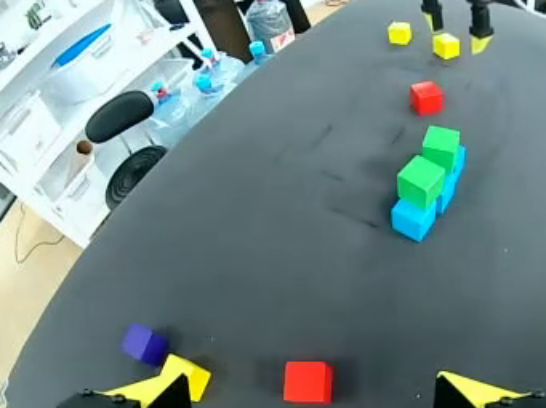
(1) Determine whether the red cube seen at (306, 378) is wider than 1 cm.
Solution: Yes.
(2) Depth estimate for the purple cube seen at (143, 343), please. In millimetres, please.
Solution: ~278 mm.
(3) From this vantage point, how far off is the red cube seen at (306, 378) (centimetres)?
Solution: ~23.2 cm.
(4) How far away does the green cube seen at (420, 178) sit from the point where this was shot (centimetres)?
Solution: ~25.8 cm.
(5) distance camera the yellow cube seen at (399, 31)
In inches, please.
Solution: ~17.7 in.
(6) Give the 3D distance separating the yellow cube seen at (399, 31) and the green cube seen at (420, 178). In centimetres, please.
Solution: ~36.2 cm.
